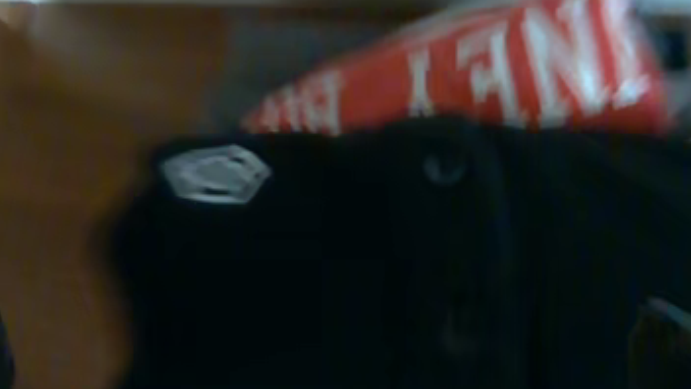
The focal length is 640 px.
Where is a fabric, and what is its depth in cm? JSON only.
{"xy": [542, 61], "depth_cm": 21.0}
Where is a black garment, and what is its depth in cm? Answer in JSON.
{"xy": [385, 313], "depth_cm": 16.5}
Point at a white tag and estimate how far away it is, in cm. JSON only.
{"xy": [214, 175], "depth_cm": 19.0}
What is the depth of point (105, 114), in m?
0.407
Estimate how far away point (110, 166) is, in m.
0.393
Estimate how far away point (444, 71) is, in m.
0.222
